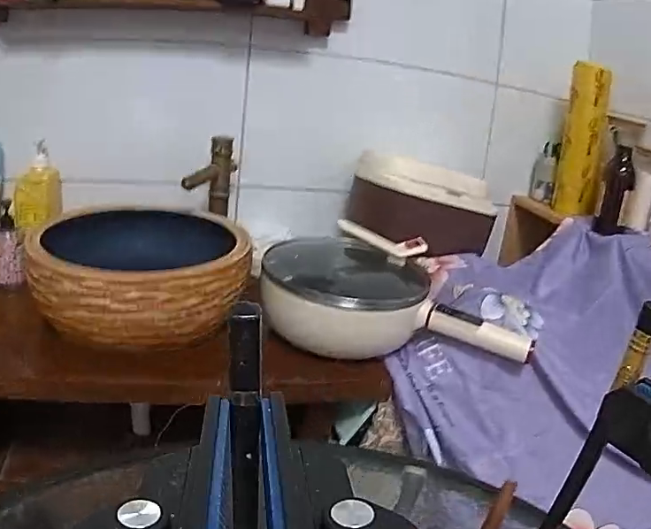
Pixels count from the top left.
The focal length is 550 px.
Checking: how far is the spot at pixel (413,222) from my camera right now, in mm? Maybe 996 millimeters.
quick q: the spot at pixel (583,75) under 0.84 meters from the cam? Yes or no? no
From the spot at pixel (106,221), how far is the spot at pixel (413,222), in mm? Around 576 millimeters.
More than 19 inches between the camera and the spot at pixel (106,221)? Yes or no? yes
